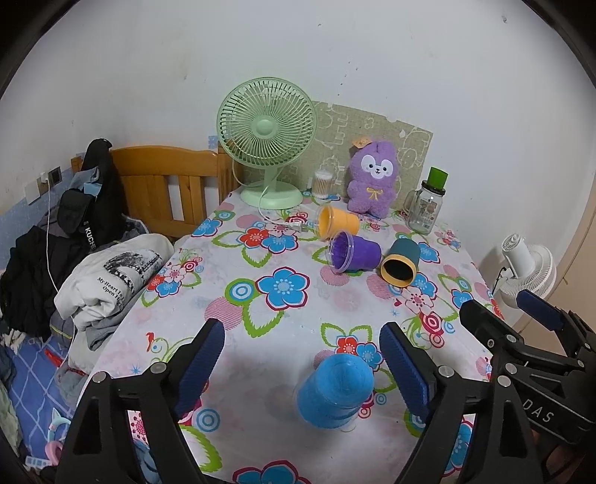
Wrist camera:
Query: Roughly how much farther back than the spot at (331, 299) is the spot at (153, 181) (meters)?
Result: 0.340 m
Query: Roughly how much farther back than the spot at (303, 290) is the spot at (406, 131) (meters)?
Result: 0.185 m
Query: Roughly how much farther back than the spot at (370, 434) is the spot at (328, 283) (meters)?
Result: 0.189 m
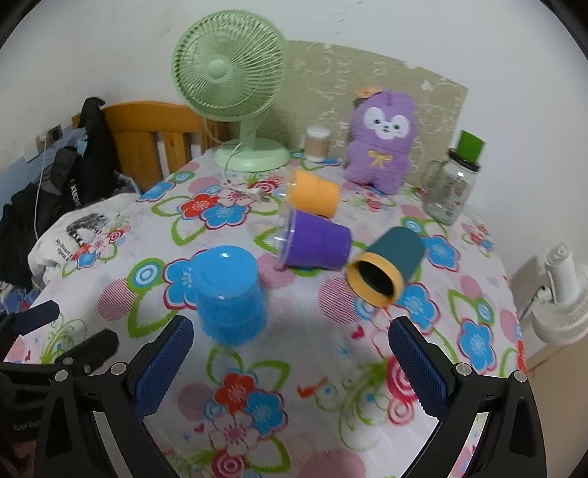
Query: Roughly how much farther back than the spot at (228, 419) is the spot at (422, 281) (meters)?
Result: 0.137 m
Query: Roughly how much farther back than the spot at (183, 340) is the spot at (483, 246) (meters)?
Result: 0.281 m
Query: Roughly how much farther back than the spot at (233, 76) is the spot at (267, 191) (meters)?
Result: 0.104 m
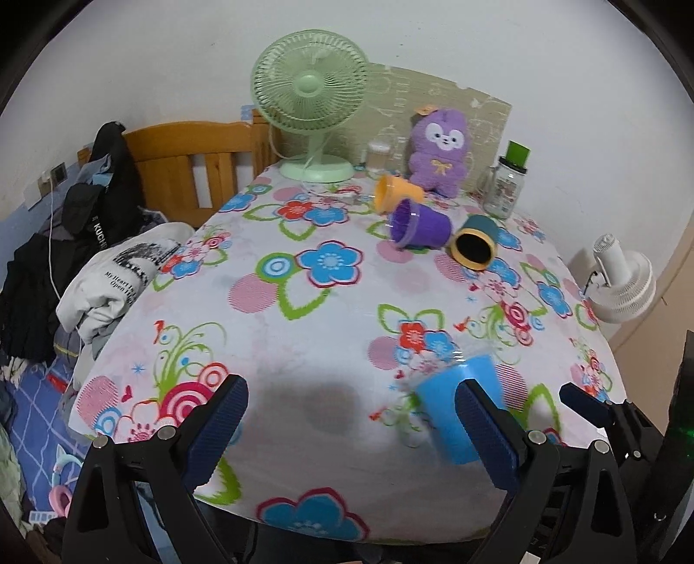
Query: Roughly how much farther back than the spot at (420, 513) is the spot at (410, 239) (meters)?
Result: 0.195 m
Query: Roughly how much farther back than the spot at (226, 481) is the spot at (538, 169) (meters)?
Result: 0.390 m
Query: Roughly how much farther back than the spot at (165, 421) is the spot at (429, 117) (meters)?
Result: 0.317 m
